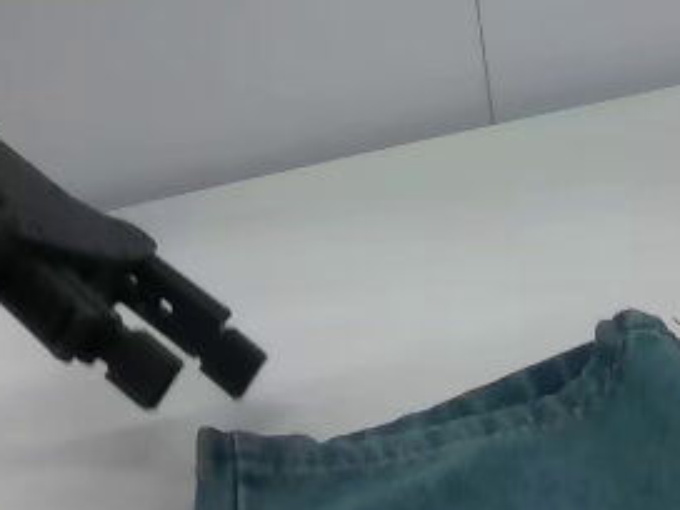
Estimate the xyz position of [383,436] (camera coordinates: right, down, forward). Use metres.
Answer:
(0.016, 0.065, 0.547)

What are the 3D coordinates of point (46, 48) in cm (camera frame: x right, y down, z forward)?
(-17.2, -12.1, 88.0)

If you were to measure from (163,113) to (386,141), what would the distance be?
5.50 inches

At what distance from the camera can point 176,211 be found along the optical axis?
880 mm

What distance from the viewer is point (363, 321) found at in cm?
66.2

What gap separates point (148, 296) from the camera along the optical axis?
1.781ft

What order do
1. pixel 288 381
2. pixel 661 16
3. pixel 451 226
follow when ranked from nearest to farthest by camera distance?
1. pixel 288 381
2. pixel 451 226
3. pixel 661 16

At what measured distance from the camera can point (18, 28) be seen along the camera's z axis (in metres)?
0.874

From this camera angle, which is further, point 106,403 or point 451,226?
point 451,226

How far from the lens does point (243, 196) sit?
0.885 meters

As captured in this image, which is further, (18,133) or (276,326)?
(18,133)

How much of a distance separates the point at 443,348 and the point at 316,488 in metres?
0.120

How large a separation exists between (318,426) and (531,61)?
0.435 m

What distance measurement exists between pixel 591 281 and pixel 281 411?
0.525 feet

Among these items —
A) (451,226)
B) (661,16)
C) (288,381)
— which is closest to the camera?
(288,381)

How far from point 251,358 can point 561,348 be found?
5.19 inches

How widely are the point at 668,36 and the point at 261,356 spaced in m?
0.502

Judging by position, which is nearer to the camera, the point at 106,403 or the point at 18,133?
the point at 106,403

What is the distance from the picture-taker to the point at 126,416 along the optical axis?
60.9 centimetres

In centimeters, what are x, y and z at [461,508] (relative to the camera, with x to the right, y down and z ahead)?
(3.9, 8.1, 48.9)

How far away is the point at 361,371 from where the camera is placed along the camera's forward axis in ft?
2.004

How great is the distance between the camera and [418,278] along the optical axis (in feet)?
2.303

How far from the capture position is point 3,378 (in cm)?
66.9
